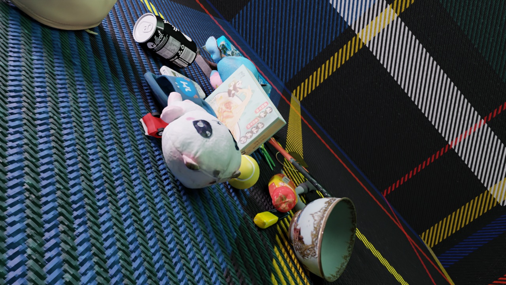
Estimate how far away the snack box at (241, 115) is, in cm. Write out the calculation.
Edge pixels: (226, 79), (267, 140)
Actual size across the view ≈ 16.6 cm
Apparent size = √((267 - 226)² + (140 - 79)²) = 73 px
Focal length ≈ 360 px
Depth = focal length · actual size / apparent size = 360 · 16.6 / 73 = 81.9 cm
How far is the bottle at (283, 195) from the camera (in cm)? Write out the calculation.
Edge pixels: (282, 173), (282, 212)
Actual size across the view ≈ 8.5 cm
Apparent size = 212 - 173 = 39 px
Depth = focal length · actual size / apparent size = 360 · 8.5 / 39 = 78.5 cm
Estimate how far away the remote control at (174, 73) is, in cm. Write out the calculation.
Edge pixels: (160, 68), (205, 95)
Actual size across the view ≈ 12.2 cm
Apparent size = √((205 - 160)² + (95 - 68)²) = 52 px
Depth = focal length · actual size / apparent size = 360 · 12.2 / 52 = 84.5 cm
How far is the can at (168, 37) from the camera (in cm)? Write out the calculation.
Edge pixels: (135, 22), (195, 57)
Actual size across the view ≈ 16.4 cm
Apparent size = √((195 - 135)² + (57 - 22)²) = 69 px
Depth = focal length · actual size / apparent size = 360 · 16.4 / 69 = 85.6 cm
